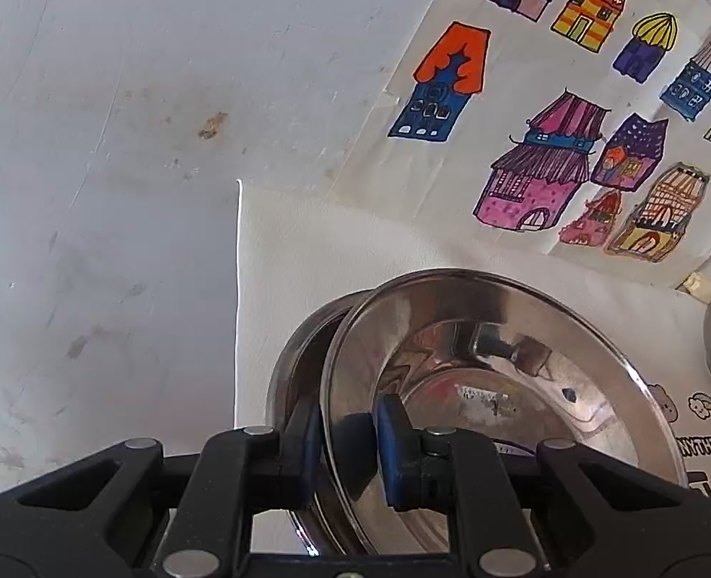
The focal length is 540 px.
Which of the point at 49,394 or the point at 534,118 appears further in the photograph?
the point at 49,394

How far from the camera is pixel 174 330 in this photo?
0.396 m

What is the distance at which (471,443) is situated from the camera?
0.097 meters

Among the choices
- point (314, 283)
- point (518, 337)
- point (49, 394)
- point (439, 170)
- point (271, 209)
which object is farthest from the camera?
point (49, 394)

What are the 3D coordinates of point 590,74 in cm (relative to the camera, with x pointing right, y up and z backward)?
(15.1, 13.6, -30.3)

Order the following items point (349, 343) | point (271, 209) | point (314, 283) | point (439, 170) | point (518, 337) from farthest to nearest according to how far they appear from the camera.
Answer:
point (439, 170) → point (271, 209) → point (314, 283) → point (518, 337) → point (349, 343)

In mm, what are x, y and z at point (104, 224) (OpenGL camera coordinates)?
(-160, 41, -318)

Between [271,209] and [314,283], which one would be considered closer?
[314,283]

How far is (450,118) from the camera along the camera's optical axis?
0.313 m

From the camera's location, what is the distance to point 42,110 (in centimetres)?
25.6

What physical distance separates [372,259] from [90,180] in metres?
0.176

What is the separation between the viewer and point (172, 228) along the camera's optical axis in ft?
1.087

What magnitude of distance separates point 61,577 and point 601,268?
0.445m

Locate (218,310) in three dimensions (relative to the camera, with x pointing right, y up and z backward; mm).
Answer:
(-100, -16, -387)

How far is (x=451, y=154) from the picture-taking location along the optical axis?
1.089 feet

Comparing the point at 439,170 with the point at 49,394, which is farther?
the point at 49,394

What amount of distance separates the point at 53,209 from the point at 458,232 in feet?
0.889

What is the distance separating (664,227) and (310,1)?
35.0cm

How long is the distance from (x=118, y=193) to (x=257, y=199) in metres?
0.090

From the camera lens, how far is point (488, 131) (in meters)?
0.323

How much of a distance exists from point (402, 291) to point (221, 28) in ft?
0.555

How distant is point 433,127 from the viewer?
31.5 cm

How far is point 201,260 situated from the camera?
0.353 meters
